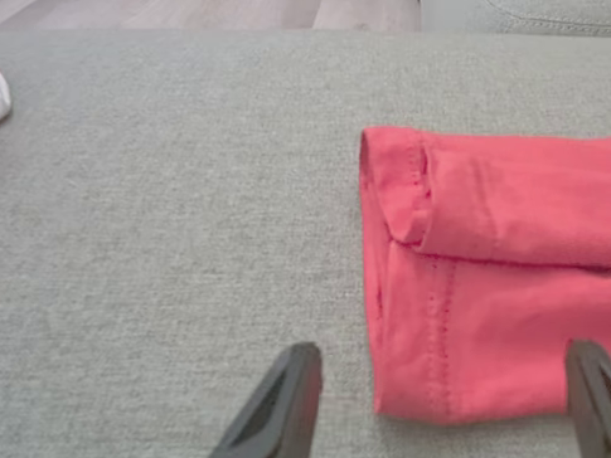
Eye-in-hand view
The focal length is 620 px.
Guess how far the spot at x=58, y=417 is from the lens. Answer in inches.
The camera is 5.9 inches from the spot at x=58, y=417.
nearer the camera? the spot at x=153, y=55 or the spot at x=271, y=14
The spot at x=153, y=55 is closer to the camera.
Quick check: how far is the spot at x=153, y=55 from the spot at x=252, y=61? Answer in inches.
approx 2.0 inches
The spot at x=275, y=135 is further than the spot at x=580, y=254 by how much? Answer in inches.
Roughly 3.8 inches farther from the camera.
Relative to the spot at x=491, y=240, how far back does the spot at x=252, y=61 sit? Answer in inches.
Depth difference is 6.8 inches.
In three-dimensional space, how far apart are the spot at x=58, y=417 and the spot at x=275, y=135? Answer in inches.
5.3 inches
